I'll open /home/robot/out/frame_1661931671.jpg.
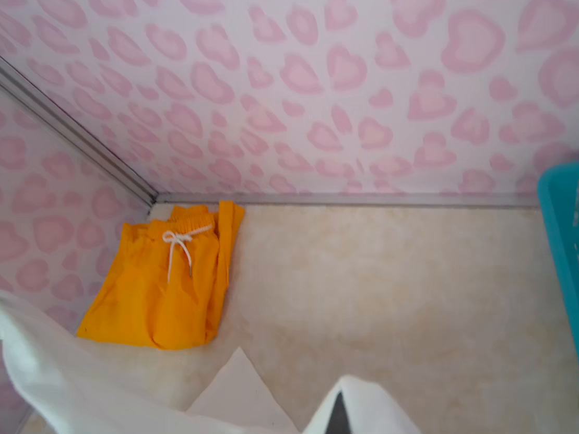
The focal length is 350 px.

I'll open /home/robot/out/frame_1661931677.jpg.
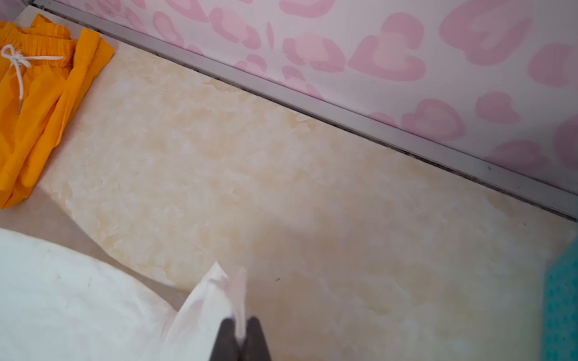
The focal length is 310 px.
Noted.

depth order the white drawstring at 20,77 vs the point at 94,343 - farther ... The white drawstring at 20,77
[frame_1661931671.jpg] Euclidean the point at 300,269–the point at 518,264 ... 34.3 cm
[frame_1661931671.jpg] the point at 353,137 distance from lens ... 54.8 cm
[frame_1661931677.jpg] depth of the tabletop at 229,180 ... 34.6 cm
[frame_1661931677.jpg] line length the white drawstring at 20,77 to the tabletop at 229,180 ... 32.8 cm
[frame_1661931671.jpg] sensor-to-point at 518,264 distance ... 43.7 cm
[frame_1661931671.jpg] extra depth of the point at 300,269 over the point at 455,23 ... 26.3 cm
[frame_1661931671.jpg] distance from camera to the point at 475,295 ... 44.6 cm
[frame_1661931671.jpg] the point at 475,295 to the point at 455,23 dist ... 32.3 cm
